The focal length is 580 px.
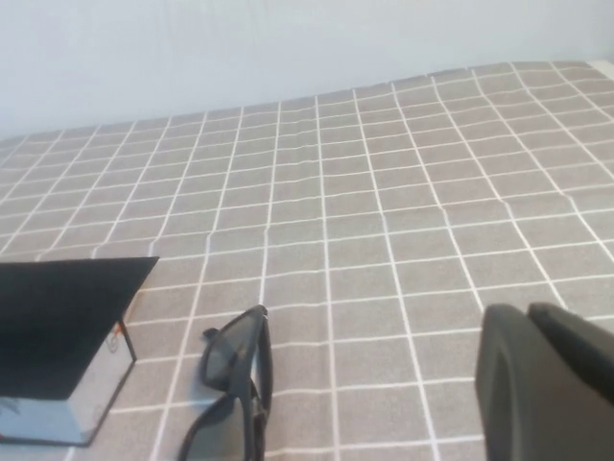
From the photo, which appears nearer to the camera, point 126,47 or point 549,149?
point 549,149

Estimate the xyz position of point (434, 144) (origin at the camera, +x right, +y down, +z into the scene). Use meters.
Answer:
(0.138, -0.095, 0.592)

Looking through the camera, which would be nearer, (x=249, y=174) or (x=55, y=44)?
(x=249, y=174)

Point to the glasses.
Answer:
[235, 358]

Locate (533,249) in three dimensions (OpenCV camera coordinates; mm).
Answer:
(170, 9, 421)

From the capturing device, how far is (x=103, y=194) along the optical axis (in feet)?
1.935

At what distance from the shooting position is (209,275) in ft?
1.451

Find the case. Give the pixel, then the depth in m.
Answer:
(58,327), 0.350 m

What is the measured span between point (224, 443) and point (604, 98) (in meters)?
0.572

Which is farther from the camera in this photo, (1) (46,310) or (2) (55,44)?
(2) (55,44)

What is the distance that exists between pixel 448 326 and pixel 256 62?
1.587 ft

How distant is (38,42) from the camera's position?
0.719m

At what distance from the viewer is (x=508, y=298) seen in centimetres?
37.9

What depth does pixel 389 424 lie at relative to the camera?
306 millimetres

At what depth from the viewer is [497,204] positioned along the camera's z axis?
1.572ft

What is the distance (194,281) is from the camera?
0.437 meters

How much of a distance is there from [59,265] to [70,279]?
0.94 inches

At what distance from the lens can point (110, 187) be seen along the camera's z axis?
0.602 meters

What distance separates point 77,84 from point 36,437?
54.3cm
